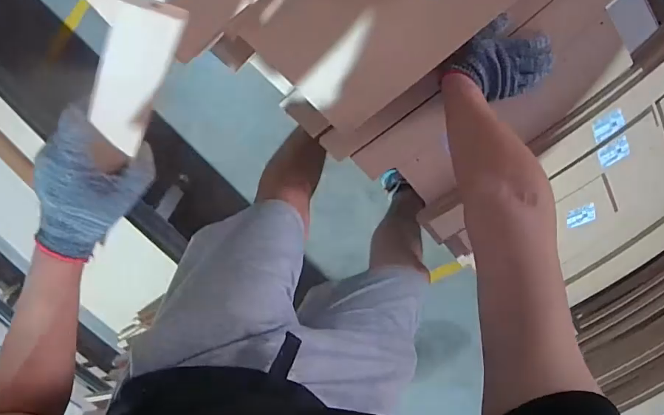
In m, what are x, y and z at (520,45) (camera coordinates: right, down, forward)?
(0.275, -0.209, 0.568)

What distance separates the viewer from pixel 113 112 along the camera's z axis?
0.331m

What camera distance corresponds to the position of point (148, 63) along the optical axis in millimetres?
304

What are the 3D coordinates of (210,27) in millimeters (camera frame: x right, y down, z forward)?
(-126, -196, 453)

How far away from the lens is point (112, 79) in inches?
12.11

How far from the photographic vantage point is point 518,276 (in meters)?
0.324

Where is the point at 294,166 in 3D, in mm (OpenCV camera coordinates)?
(-79, -87, 952)

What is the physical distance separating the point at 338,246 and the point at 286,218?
0.734 metres

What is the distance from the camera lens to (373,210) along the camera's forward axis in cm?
140.0

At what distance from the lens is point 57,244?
35.9 centimetres

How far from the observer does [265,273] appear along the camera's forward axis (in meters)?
0.650

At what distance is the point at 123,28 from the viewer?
0.921 feet

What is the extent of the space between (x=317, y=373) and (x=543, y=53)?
0.539 meters

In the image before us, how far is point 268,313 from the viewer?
2.042ft
